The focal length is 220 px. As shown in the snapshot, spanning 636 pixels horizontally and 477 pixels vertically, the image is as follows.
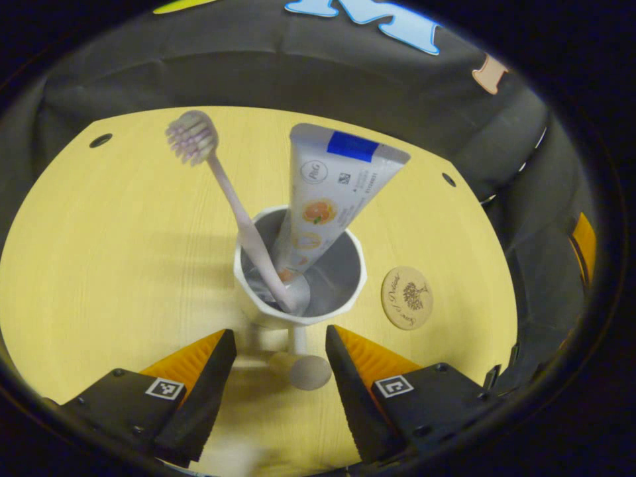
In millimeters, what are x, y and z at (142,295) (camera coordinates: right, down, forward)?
(-179, 68, 156)

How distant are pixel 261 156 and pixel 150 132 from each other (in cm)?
26.4

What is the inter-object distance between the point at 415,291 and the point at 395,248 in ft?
0.26

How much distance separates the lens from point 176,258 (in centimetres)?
19.3

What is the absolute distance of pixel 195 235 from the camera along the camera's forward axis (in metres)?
0.21

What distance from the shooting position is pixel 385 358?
98mm

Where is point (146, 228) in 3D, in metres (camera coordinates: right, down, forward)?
(-0.204, -0.016, 0.193)

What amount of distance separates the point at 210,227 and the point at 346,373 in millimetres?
221

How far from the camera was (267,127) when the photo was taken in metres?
0.39

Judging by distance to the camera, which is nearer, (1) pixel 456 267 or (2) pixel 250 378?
(2) pixel 250 378

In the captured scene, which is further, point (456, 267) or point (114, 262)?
point (456, 267)

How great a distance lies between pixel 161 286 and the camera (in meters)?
0.17

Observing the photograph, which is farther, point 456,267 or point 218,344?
point 456,267

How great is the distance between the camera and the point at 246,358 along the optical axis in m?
0.17

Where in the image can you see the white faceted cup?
(299, 311)

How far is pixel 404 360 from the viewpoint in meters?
0.09

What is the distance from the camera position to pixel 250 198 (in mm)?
269

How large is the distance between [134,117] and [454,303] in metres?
0.87
